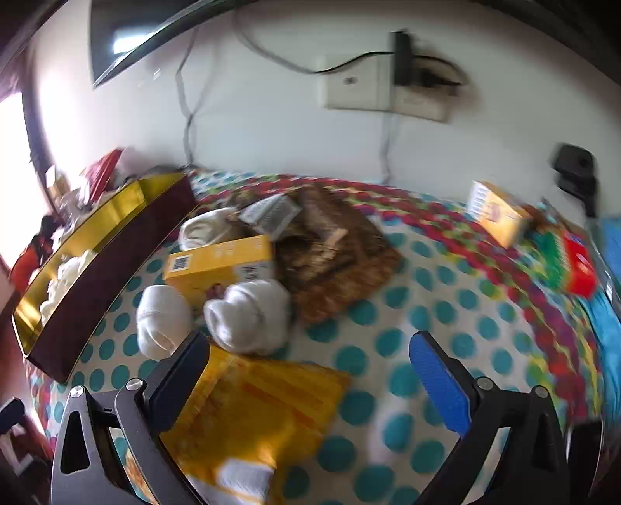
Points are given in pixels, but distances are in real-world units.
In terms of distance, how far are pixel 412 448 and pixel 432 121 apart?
0.358 m

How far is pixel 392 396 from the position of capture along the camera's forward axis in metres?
0.126

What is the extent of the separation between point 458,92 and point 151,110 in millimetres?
608

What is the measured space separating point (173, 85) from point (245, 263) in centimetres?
46.3

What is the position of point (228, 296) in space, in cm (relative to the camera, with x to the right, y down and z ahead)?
(-4.9, 2.0, 13.7)

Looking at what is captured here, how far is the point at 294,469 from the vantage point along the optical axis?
0.103m

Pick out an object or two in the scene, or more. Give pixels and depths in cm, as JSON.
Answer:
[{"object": "socks", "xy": [248, 315], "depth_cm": 12.5}, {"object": "brown packet", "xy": [334, 256], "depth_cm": 17.4}, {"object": "small yellow box", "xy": [497, 214], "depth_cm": 23.0}, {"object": "foil packet", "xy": [264, 408], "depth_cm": 10.9}]

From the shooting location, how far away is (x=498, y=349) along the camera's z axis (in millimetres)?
142

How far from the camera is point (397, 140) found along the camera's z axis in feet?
0.962

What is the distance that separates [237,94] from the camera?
0.319 m

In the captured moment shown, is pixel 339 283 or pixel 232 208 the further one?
pixel 232 208

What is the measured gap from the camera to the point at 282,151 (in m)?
0.372

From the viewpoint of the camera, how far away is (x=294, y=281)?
174 millimetres

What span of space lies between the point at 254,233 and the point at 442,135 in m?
0.286

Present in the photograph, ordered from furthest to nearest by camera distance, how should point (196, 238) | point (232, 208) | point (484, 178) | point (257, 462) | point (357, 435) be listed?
point (484, 178), point (232, 208), point (196, 238), point (357, 435), point (257, 462)

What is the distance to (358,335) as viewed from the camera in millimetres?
172

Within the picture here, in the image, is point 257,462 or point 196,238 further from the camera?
point 196,238

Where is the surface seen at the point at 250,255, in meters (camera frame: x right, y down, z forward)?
(-0.043, -0.006, 0.168)
